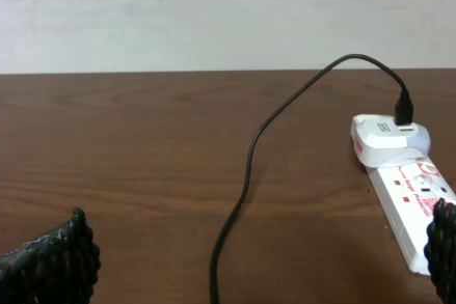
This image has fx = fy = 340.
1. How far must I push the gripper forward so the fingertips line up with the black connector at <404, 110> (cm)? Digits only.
23.8
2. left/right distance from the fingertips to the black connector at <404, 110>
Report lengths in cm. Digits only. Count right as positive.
14.7
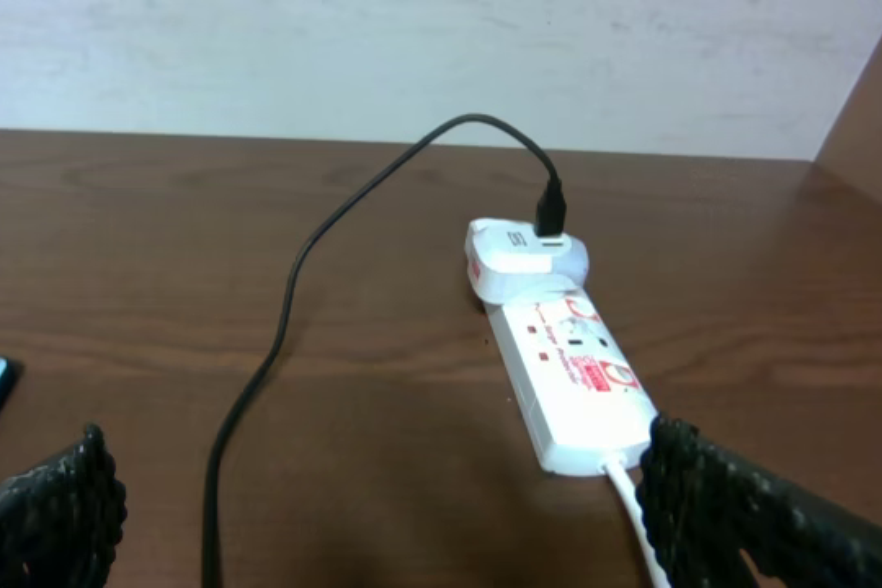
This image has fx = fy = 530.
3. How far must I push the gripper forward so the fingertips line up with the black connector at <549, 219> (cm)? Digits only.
24.4
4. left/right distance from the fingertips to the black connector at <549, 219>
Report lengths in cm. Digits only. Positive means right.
10.9
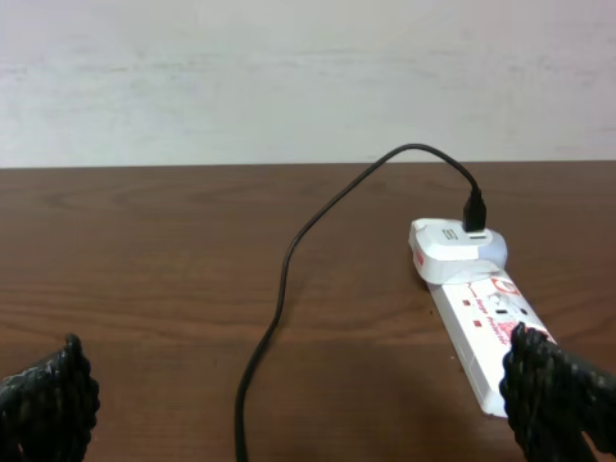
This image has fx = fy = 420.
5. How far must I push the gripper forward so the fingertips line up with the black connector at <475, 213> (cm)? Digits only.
23.8
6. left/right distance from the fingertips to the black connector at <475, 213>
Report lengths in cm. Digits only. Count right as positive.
14.7
